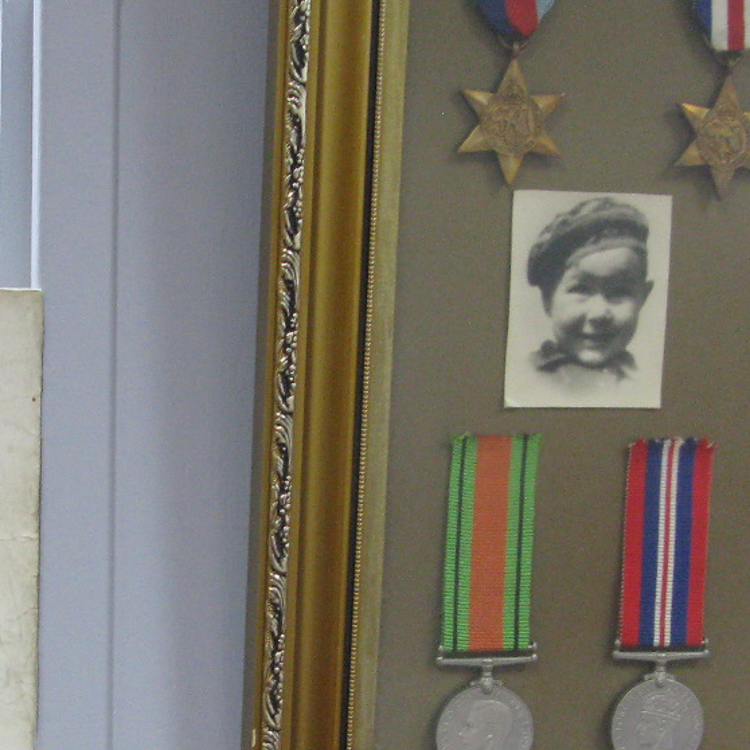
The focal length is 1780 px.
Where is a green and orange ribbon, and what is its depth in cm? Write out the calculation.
Position in the image: (488, 549)
Endpoints: (483, 659), (497, 437)
Span in pixels = sqrt((497 - 483)^2 + (659 - 437)^2) = 222 px
Real span ≈ 8.1 cm
Distance from the camera = focal length * real span / span in pixels = 1780 * 8.1 / 222 = 64.9 cm
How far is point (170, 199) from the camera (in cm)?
63.7
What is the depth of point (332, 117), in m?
0.613
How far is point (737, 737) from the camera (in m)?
0.687
